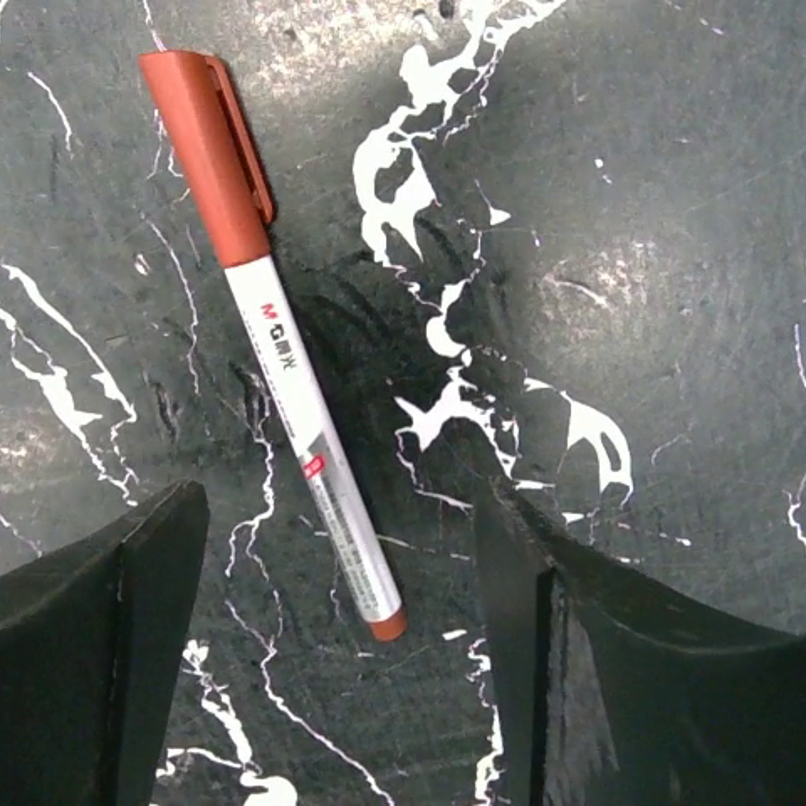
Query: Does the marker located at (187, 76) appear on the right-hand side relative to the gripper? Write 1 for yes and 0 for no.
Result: 0
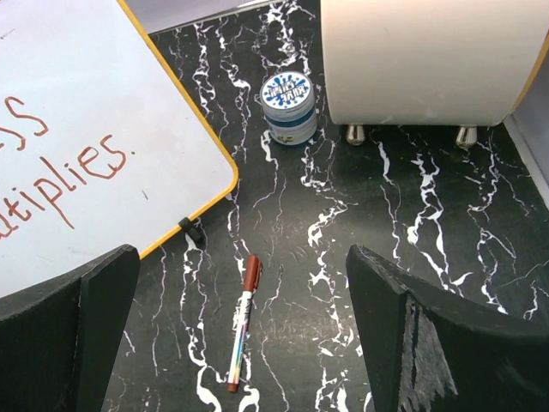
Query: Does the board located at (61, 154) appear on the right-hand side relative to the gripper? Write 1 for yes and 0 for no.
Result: 0
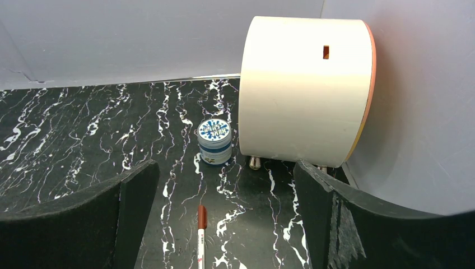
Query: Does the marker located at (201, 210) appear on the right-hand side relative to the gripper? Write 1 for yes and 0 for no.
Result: 0
